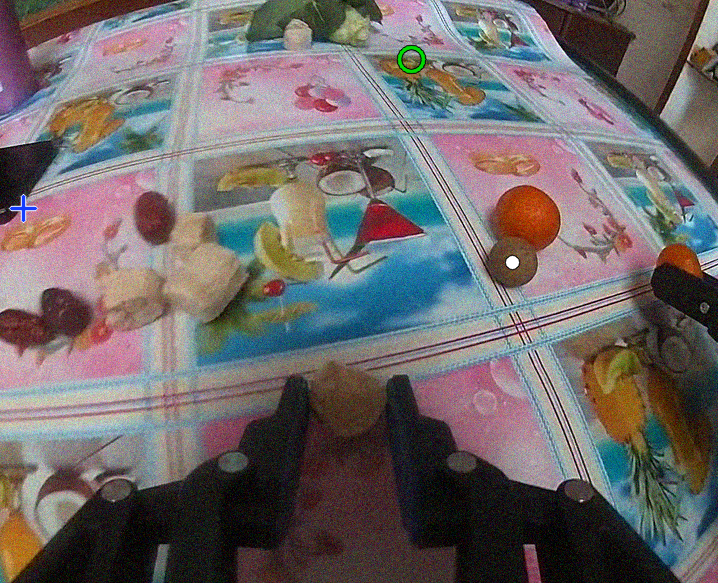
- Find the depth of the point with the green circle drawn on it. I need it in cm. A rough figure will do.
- 32 cm.
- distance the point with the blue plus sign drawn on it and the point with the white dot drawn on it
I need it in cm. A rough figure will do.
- 28 cm.
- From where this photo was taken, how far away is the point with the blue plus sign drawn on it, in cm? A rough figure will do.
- 17 cm.
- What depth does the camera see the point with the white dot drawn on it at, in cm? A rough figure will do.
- 16 cm.
